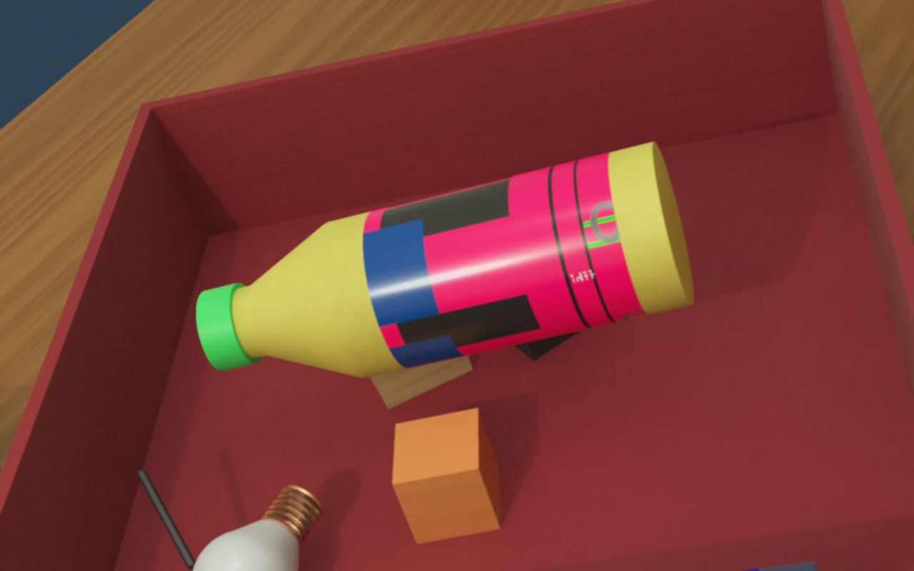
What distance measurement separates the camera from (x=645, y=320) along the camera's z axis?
0.61 meters

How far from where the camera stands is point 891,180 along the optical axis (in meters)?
0.52

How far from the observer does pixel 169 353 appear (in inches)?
26.33

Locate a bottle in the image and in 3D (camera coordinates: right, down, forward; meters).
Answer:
[465,272], at (0.003, -0.004, 0.528)

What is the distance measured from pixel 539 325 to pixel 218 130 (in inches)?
9.05

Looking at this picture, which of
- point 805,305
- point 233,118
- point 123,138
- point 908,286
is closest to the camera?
point 908,286

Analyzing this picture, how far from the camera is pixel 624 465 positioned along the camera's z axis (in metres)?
0.55

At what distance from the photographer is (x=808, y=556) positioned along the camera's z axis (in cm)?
50.1

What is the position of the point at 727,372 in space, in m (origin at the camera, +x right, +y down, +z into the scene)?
(0.098, 0.032, 0.576)

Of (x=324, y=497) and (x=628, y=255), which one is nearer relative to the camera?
(x=628, y=255)

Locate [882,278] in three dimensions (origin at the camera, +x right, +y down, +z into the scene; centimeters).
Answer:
(15.5, -0.2, 58.2)

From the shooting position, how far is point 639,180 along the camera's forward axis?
0.52 m

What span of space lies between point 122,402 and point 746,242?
0.25m

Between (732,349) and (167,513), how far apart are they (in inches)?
8.32

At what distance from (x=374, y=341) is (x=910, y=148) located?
0.835 ft

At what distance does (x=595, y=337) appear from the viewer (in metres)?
0.61

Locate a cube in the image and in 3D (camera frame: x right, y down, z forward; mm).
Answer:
[446, 476], at (-3, 64, 531)

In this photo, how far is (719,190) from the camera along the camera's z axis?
2.175 feet

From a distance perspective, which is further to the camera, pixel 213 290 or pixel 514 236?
pixel 213 290
